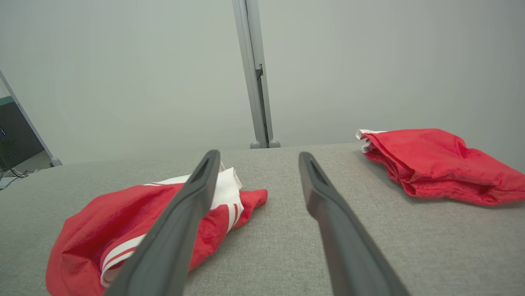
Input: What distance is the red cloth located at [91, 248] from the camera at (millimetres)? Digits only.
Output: 166
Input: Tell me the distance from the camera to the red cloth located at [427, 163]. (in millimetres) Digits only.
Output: 238
